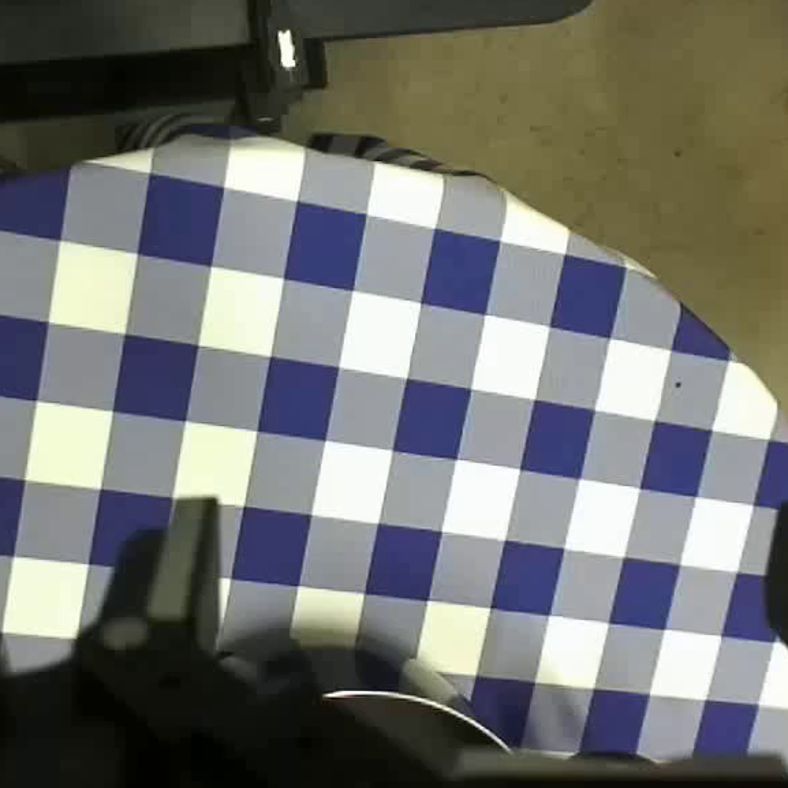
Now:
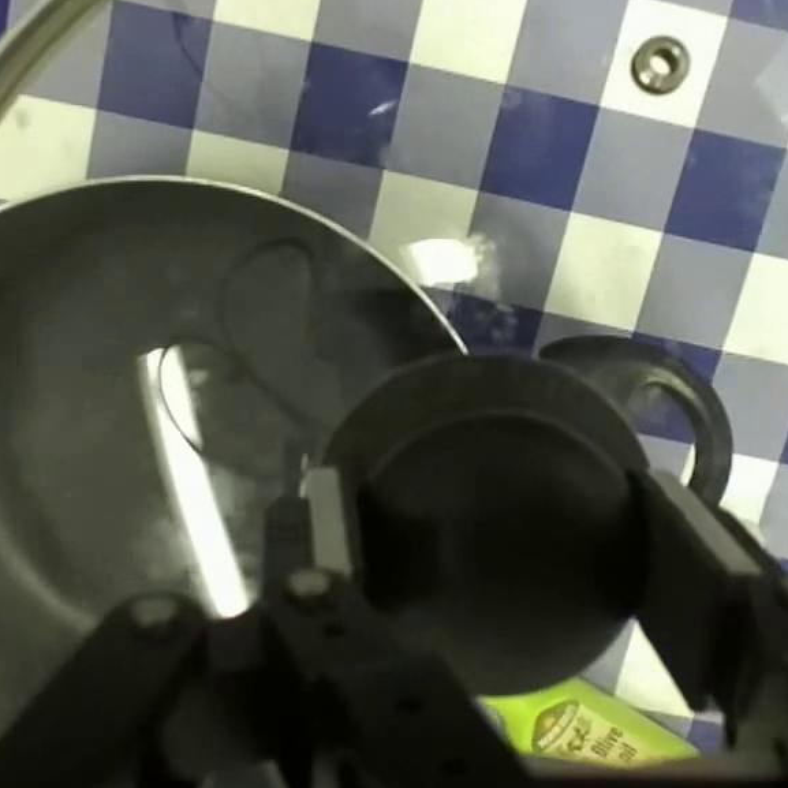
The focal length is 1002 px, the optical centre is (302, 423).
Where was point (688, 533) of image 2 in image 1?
on the gripper
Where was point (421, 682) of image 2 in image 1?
on the gripper
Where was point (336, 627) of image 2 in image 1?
on the gripper
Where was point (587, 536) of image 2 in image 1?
moved
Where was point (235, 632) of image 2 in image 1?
on the gripper
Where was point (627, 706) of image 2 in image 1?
out of view
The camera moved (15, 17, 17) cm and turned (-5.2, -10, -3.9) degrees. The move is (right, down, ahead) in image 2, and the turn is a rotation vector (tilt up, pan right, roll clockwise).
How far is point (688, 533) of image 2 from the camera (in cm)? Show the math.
Match in image 1: it moves with the camera, so can't triangulate
Depth: about 14.4 cm
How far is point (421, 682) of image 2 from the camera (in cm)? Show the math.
Match in image 1: it moves with the camera, so can't triangulate
Depth: about 10.0 cm
